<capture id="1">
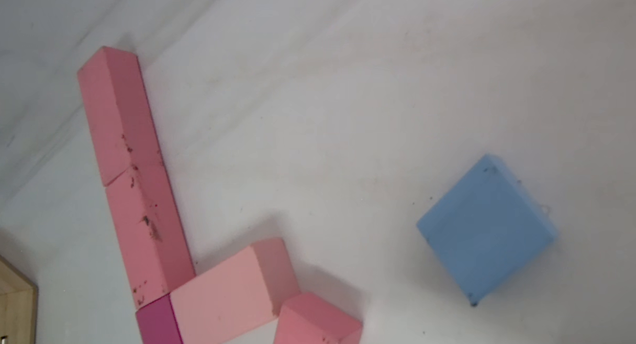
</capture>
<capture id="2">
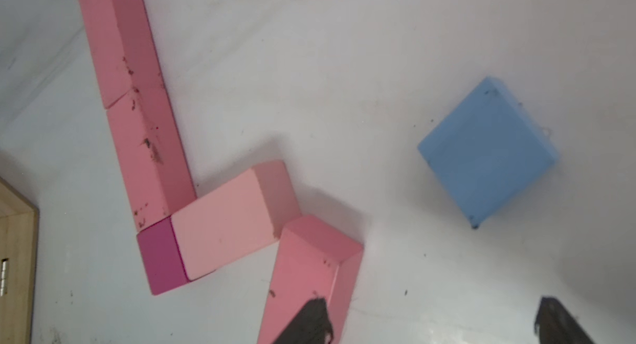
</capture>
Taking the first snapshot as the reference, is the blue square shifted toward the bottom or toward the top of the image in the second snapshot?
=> toward the top
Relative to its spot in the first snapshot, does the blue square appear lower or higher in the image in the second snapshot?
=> higher
